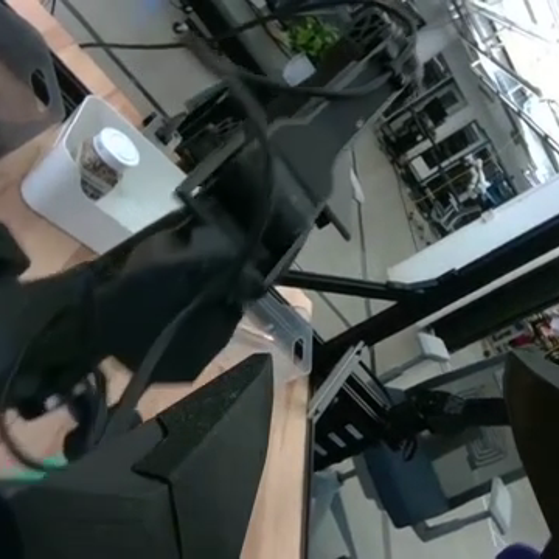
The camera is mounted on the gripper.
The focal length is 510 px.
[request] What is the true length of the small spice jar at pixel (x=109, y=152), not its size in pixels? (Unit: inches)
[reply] Best guess, 2.5in.
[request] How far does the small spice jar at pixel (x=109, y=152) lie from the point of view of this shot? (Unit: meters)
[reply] It's roughly 0.483m from the lens.
